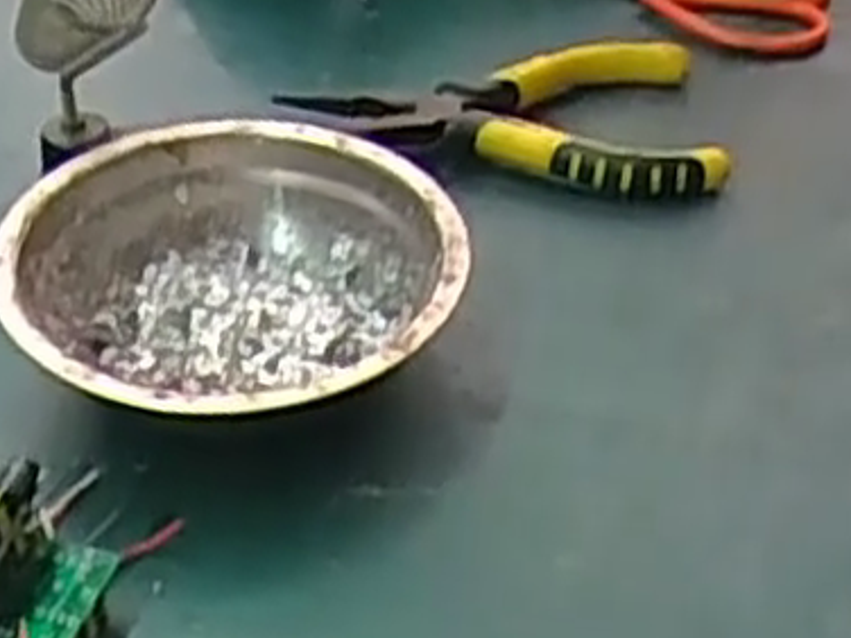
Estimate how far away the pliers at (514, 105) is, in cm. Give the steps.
Edge pixels: (276, 96), (729, 173)
True size parallel to the image plane ~ 16.3 cm
Apparent size = sqrt((729 - 276)**2 + (173 - 96)**2) = 459 px
Focal length ~ 1530 px
Distance = focal length * true size / apparent size = 1530 * 16.3 / 459 = 54.3 cm
